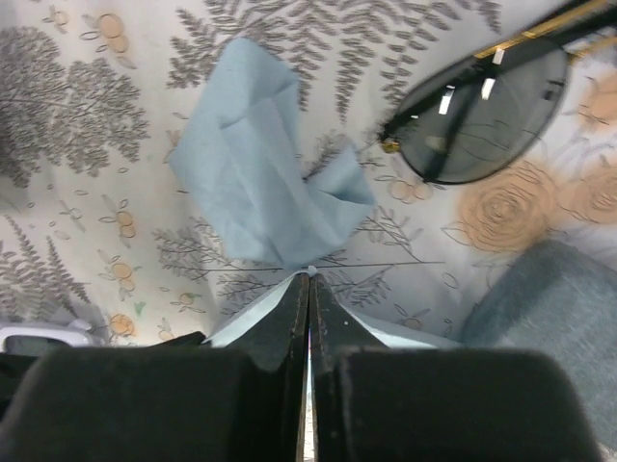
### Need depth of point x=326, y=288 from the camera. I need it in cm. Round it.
12 cm.

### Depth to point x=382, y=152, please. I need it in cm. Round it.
17 cm.

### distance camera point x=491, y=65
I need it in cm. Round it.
15 cm.

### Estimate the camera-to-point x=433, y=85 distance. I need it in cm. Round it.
15 cm.

